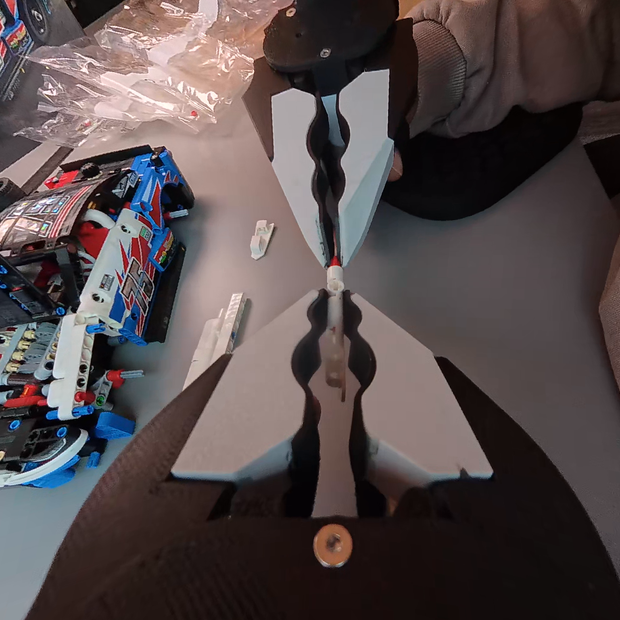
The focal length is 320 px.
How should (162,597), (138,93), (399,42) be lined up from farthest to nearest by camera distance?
1. (138,93)
2. (399,42)
3. (162,597)

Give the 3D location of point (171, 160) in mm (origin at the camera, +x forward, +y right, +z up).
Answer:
(308, -120, 132)

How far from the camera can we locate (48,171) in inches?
18.06

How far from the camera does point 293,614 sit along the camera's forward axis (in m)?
0.042

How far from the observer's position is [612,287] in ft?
0.533

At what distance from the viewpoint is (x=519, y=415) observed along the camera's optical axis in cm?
15.3

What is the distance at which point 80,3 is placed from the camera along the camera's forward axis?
804mm

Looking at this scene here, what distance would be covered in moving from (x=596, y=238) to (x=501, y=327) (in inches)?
3.78

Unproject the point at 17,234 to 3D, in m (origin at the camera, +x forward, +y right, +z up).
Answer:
(0.229, -0.186, 0.048)

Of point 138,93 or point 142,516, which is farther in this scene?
point 138,93

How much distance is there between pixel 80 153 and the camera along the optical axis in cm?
46.7

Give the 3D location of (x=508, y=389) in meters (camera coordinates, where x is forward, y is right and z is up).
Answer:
(0.162, 0.106, -0.043)

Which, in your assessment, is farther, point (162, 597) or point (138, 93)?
point (138, 93)

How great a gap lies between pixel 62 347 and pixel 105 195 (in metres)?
0.116

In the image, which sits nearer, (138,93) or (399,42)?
(399,42)

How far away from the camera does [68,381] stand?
19.2cm

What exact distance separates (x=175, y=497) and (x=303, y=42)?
21.4 centimetres

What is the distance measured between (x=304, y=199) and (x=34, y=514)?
226 millimetres

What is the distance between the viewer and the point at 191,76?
1.342ft

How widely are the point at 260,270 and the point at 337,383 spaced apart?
0.153 metres

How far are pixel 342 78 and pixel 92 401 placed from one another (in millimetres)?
231

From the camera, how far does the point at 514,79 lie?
0.769 feet

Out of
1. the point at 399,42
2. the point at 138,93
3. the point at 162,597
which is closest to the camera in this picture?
the point at 162,597
